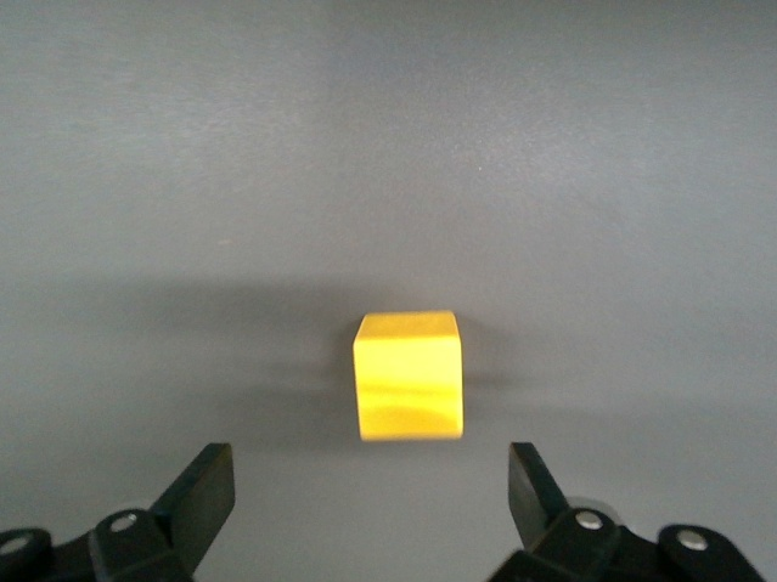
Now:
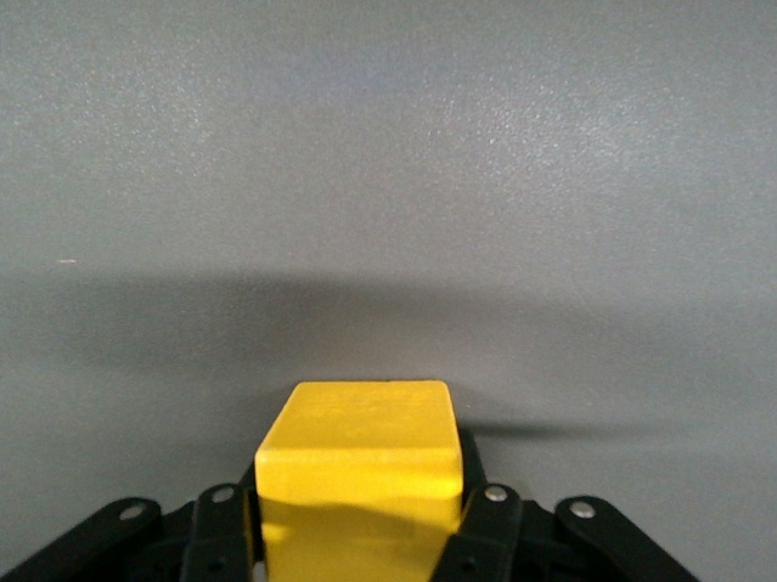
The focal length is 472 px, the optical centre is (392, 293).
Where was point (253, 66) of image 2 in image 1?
[336, 125]
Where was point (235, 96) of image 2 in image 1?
[326, 143]
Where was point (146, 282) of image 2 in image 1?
[272, 255]
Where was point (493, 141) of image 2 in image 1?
[479, 167]
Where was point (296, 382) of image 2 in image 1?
[364, 314]
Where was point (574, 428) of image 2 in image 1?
[531, 340]
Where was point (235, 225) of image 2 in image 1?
[325, 220]
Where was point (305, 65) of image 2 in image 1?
[367, 124]
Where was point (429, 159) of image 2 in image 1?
[441, 179]
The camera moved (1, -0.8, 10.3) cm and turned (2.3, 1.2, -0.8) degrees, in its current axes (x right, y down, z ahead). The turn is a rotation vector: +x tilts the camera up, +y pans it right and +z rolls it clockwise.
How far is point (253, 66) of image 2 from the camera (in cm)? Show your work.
Match in image 1: (336, 125)
Lens distortion: small
Without the rotation = (336, 125) rotated by (-2.3, -1.2, 0.8) degrees = (329, 145)
Shift in y = 145 - 66 = 79 px
Pixels from centre = 145 - 293 = -148 px
Depth = (focal length * move down - pixels from centre * move ahead) / shift = (472 * (-0.8) - (-148) * 10.3) / 79 = (-377.6 - (-1524.4)) / 79 = 1146.8 / 79 = 14.5 cm
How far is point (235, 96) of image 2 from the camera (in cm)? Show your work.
Match in image 1: (326, 143)
Lens distortion: small
Without the rotation = (326, 143) rotated by (-2.3, -1.2, 0.8) degrees = (319, 162)
Shift in x = 319 - 235 = 84 px
Pixels from centre = 319 - 392 = -73 px
Depth = (focal length * move right - pixels from centre * move ahead) / shift = (472 * 1 - (-73) * 10.3) / 84 = (472 - (-751.9)) / 84 = 1223.9 / 84 = 14.6 cm
